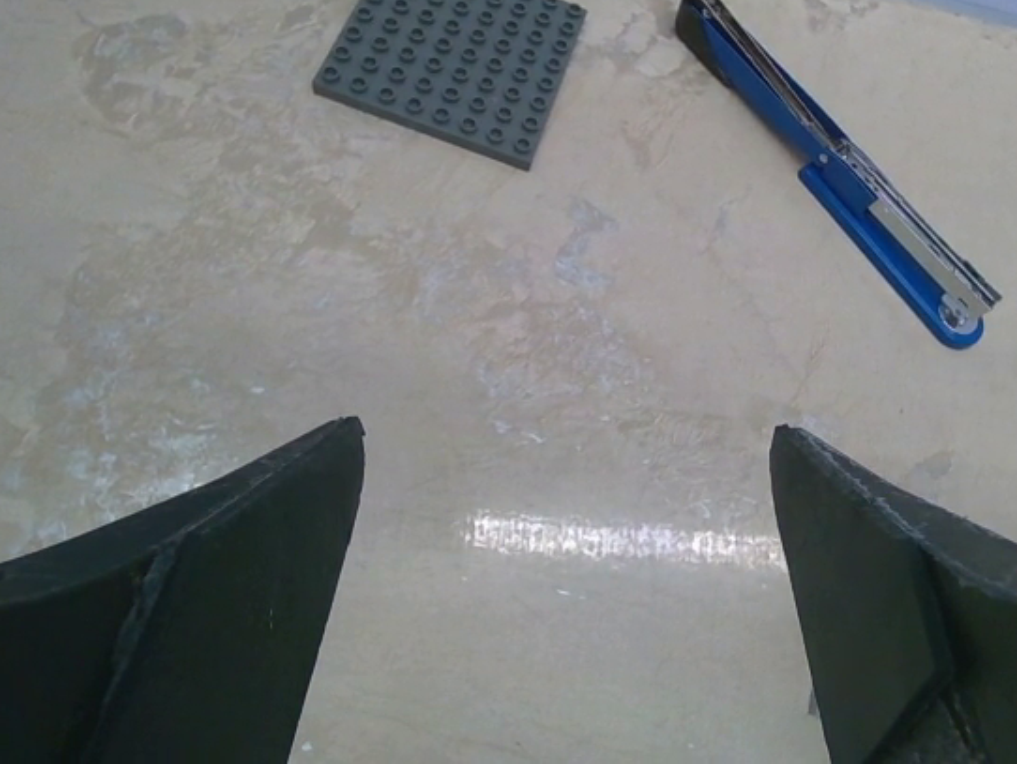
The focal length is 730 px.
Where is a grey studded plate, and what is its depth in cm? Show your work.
Pixel: (455, 51)
Edges: (354, 13), (558, 88)
Size in pixels = sqrt((558 - 354)^2 + (88 - 13)^2) = 217 px
Real size ≈ 12.6 cm
Depth = focal length * real size / size in pixels = 730 * 12.6 / 217 = 42.4 cm
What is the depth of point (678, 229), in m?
0.434
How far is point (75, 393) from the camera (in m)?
0.320
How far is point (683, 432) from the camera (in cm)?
38.7
